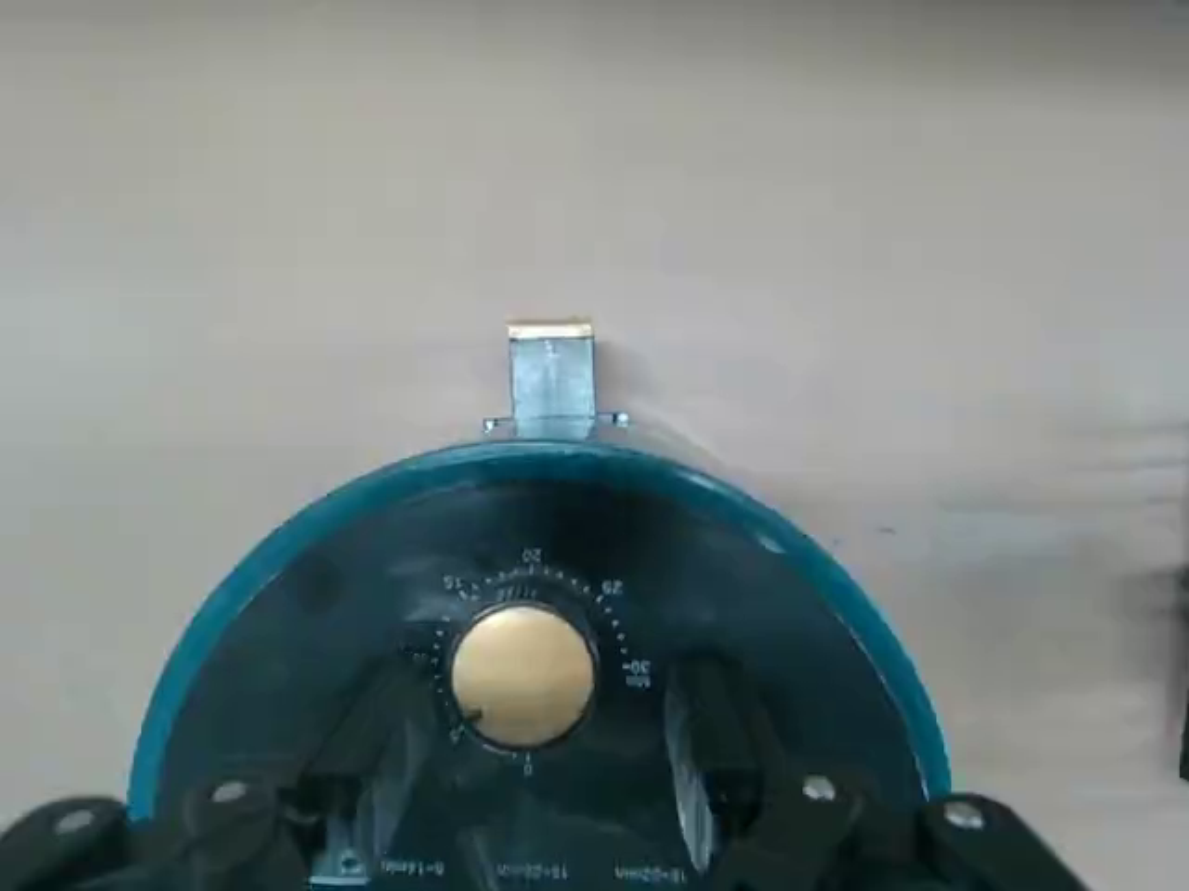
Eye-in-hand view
how wide would u say the knob seen at (524, 676) is Answer: 0.031 metres
What is the direct line distance between the knob seen at (524, 676) and the black control panel seen at (612, 539)? Answer: 0.038 metres
